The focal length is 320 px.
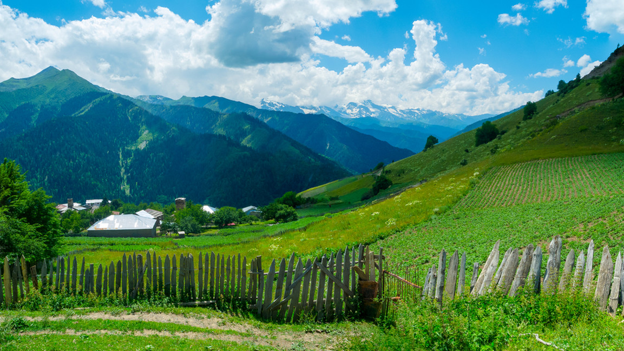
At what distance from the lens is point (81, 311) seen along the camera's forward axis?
32.3 feet

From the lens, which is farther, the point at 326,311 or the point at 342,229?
the point at 342,229

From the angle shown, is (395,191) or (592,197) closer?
(592,197)

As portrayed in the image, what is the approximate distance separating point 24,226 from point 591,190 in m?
40.3

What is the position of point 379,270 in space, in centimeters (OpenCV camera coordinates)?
(208, 292, 964)

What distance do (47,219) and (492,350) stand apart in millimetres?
23957

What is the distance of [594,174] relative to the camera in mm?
33474

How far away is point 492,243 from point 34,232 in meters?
23.8

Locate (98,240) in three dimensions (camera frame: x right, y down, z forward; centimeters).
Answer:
(-4012, 1223, 5986)

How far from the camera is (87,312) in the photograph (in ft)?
32.2

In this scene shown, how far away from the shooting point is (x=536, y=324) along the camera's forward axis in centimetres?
648

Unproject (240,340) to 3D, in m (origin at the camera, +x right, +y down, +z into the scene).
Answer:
(-1.81, 4.20, 8.06)

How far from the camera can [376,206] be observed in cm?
3955

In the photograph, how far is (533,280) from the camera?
7368 mm

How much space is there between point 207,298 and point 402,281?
259 inches

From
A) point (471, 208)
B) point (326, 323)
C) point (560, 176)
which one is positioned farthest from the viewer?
point (560, 176)

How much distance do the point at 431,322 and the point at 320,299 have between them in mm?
3859

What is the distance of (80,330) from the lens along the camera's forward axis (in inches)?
329

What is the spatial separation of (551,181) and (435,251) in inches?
1052

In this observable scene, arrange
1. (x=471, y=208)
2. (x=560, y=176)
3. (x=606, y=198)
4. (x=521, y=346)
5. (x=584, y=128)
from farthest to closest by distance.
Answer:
(x=584, y=128) > (x=560, y=176) > (x=471, y=208) > (x=606, y=198) > (x=521, y=346)

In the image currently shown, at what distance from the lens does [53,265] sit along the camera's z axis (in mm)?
12031

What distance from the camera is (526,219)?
66.4 feet

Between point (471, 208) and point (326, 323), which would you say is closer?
point (326, 323)
